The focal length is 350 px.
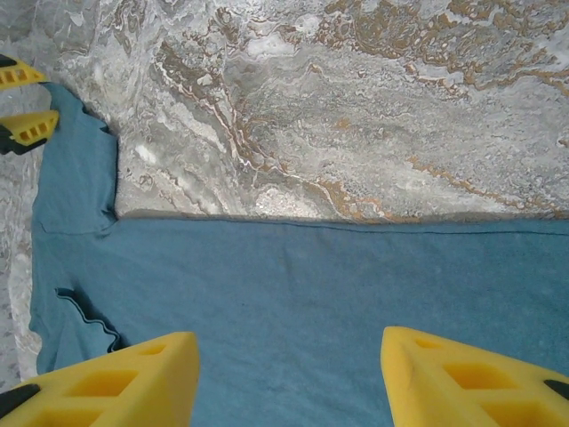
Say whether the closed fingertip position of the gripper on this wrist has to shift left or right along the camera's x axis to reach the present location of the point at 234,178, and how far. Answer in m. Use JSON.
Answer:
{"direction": "left", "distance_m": 0.039}

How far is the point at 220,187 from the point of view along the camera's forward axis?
10.47 inches

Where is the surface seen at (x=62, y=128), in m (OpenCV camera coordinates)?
(-0.255, -0.098, 0.394)

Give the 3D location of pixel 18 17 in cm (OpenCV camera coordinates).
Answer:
(-34.1, -25.0, 43.9)

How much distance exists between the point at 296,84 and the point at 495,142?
0.387 feet

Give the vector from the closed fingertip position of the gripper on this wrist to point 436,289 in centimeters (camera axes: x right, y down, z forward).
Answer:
(7.9, 0.4, 8.9)

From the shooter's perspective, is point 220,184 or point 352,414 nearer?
point 352,414

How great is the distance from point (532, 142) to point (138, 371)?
17.3 centimetres

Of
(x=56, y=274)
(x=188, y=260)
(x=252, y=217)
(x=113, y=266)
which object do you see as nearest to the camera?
(x=252, y=217)

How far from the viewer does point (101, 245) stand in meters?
0.38

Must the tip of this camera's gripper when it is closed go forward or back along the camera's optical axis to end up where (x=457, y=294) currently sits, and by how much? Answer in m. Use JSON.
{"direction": "forward", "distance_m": 0.084}

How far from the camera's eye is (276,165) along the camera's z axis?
0.23 metres

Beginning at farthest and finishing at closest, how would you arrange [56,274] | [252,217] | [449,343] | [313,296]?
[56,274]
[252,217]
[313,296]
[449,343]

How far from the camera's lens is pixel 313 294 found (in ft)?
0.75

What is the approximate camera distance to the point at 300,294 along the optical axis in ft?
0.77

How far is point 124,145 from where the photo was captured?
0.33m

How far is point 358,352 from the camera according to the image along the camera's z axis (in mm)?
213

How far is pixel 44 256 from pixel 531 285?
0.56 meters

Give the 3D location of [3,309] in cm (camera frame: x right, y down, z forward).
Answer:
(-50.3, 16.9, 61.2)

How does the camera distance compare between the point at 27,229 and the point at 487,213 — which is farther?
the point at 27,229

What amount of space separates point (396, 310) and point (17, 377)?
0.71 metres

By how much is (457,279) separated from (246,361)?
0.565ft

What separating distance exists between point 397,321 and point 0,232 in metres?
0.66

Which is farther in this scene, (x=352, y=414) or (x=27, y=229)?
(x=27, y=229)

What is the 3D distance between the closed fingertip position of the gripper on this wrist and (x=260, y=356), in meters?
0.18

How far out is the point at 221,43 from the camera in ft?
0.82

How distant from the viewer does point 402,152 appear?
18.5 cm
